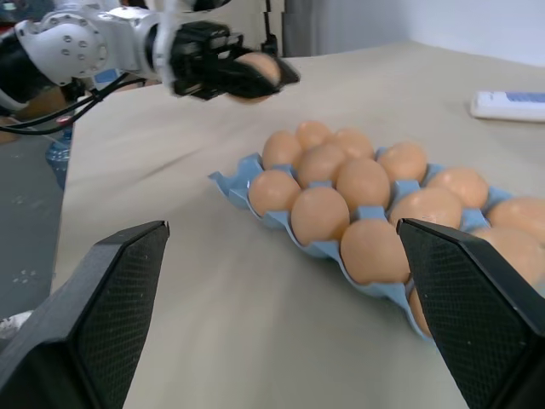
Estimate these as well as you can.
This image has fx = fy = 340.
camera range to the surface at column 519, row 113 = 42.6 centimetres
farther object (the surface at column 475, row 191 | the surface at column 270, row 379) = the surface at column 475, row 191
farther from camera (the surface at column 438, row 205 vs the surface at column 72, row 79) = the surface at column 72, row 79
distant one of the surface at column 295, row 201, the surface at column 490, row 333 = the surface at column 295, row 201
